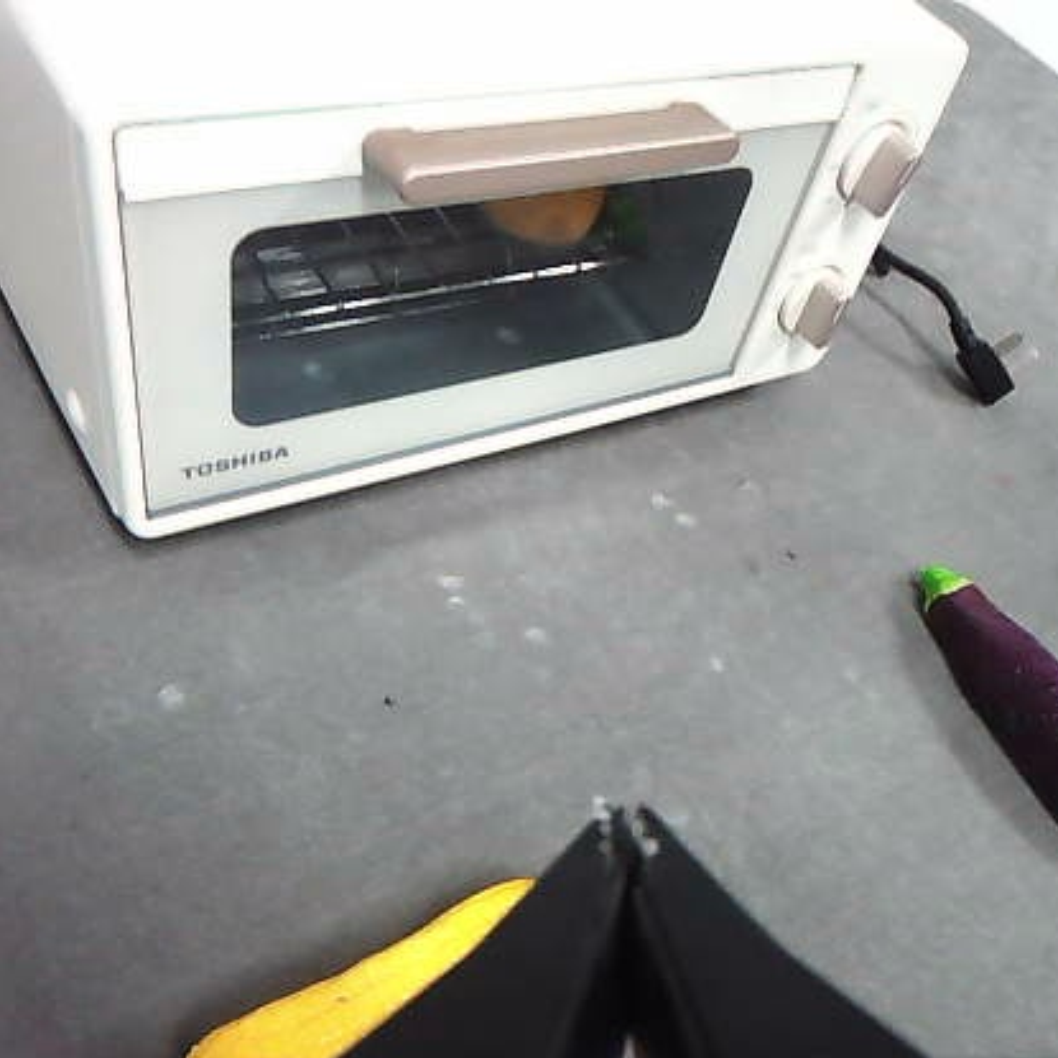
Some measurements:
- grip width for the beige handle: 2.4 cm
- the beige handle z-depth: 36.6 cm
